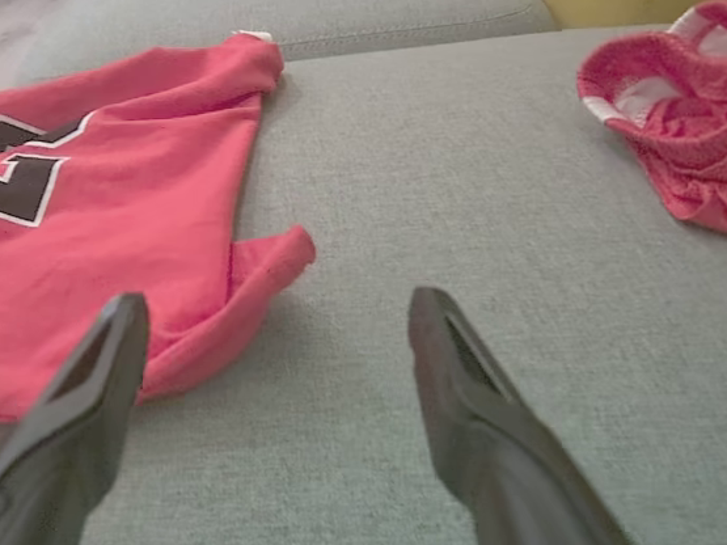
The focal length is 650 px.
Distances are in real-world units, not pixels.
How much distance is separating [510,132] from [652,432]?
17.1 cm

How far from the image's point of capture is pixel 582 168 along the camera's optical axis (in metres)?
0.294

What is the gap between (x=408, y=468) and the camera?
7.29 inches

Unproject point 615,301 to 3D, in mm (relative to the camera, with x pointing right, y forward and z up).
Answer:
(84, 231, -10)

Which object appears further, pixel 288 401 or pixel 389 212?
pixel 389 212

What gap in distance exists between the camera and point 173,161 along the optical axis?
28.5 cm

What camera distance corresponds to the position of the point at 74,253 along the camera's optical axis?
22.6cm

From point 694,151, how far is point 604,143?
0.180 feet

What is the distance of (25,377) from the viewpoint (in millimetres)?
191

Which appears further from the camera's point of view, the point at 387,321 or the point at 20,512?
the point at 387,321

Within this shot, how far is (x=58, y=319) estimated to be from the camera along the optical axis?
21.2cm

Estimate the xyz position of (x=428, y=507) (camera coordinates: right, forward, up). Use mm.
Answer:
(17, 178, -63)

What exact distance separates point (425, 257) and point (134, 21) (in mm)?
508

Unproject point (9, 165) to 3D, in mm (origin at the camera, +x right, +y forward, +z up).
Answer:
(-154, 262, 47)

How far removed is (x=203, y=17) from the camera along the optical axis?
60.8 cm

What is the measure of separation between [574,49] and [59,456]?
0.427 meters

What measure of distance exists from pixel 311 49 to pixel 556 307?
0.439m

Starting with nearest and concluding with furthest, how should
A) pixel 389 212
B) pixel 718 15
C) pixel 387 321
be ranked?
pixel 387 321, pixel 389 212, pixel 718 15

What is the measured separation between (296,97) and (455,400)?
1.021 ft

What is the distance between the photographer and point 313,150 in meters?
0.315

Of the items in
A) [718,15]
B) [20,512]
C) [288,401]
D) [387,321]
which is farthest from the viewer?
[718,15]

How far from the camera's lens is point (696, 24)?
0.331m

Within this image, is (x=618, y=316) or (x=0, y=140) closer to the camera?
(x=618, y=316)
